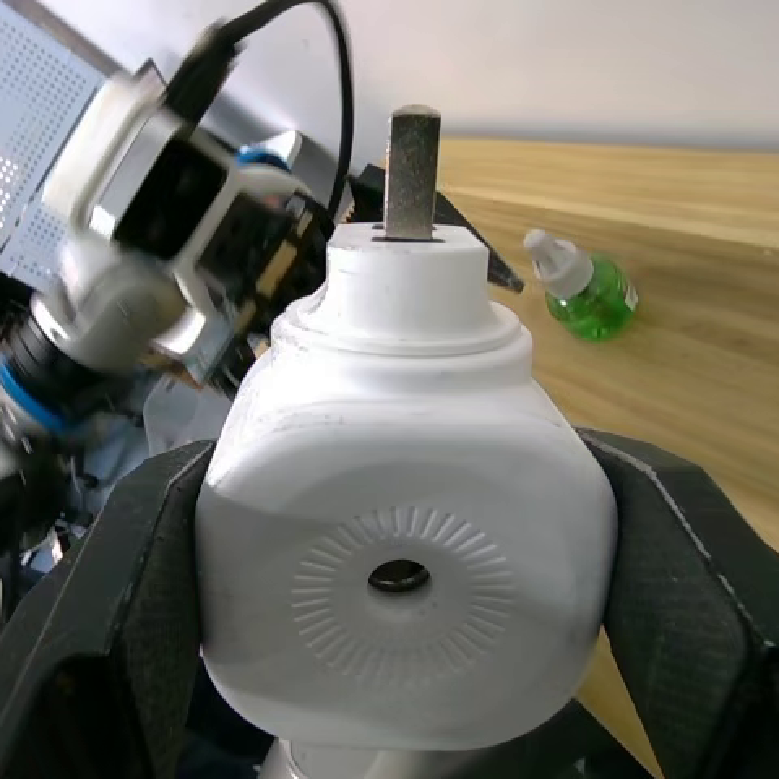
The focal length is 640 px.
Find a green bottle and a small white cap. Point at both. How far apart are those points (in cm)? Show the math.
Green bottle: at (591, 296), depth ≈ 35.7 cm
Small white cap: at (562, 266), depth ≈ 34.6 cm
Difference across the image ≈ 2.5 cm
Depth difference = 35.7 − 34.6 = 1.1 cm
Total distance = √(difference across the image² + depth difference²) = √(2.5² + 1.1²) = 2.7 cm
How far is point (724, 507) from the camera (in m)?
0.069
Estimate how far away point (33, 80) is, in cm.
102.3
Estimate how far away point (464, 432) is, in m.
0.074
